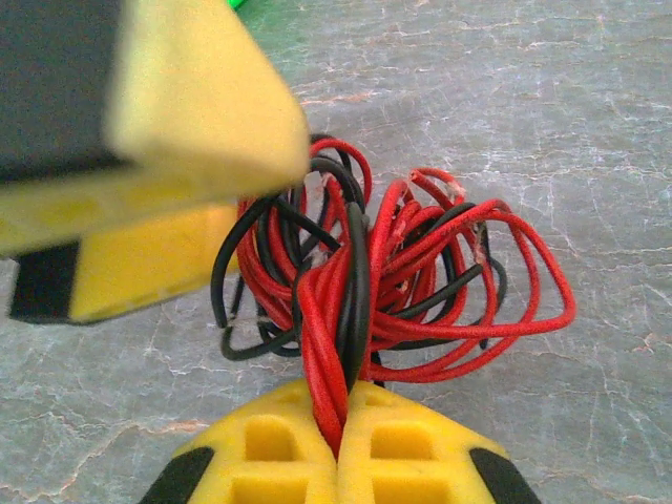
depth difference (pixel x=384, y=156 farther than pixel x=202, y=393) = 78 mm.
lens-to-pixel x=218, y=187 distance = 66 mm.
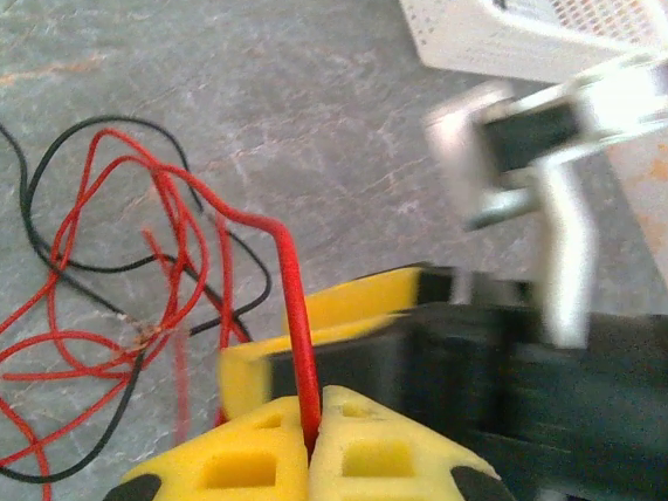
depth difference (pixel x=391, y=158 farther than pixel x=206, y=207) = 100 mm.
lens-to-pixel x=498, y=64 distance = 484 mm.
